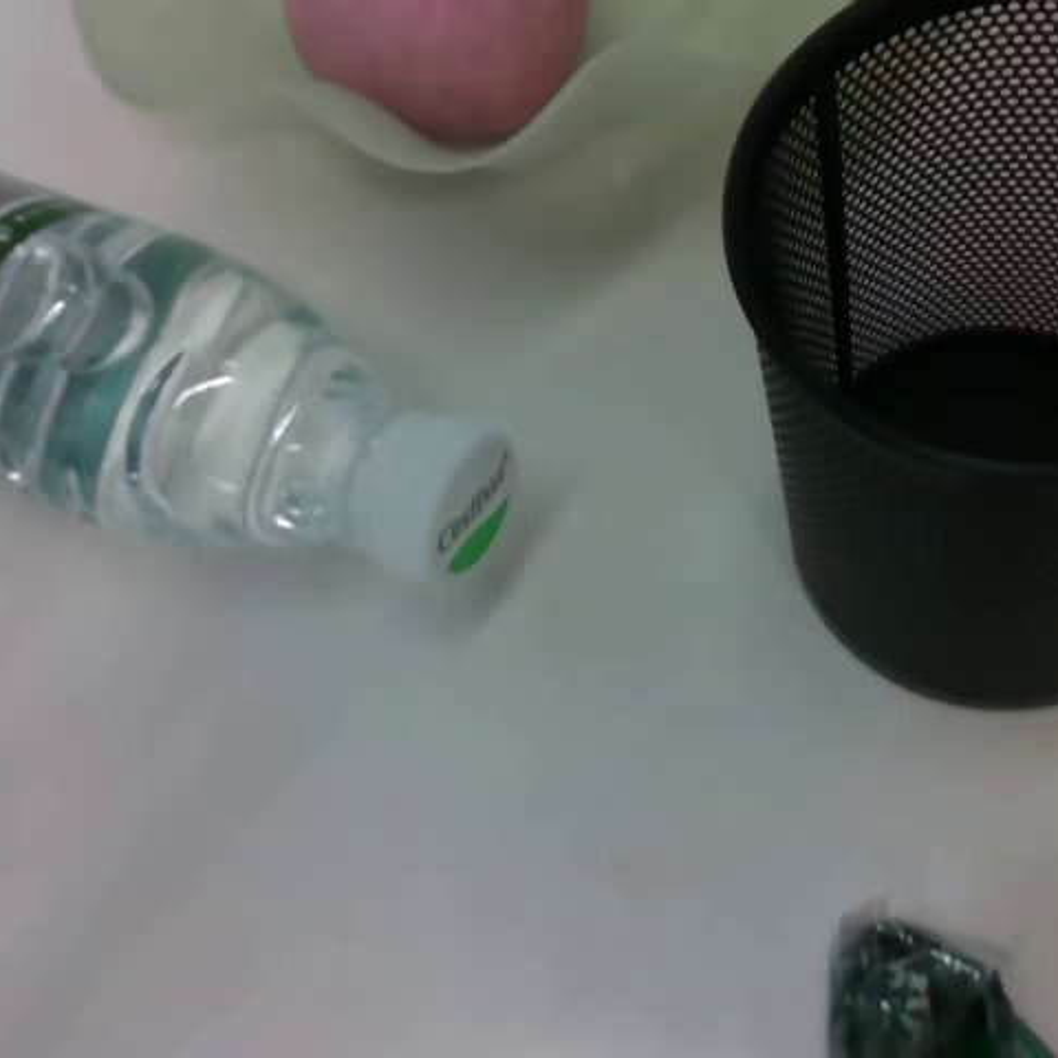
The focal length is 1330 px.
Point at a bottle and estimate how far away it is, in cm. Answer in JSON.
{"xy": [159, 391], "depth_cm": 24.7}
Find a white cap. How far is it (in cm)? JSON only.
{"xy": [433, 486], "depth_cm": 23.9}
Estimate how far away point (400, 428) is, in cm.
24.4
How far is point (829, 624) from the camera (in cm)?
25.8
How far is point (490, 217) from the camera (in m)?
0.316
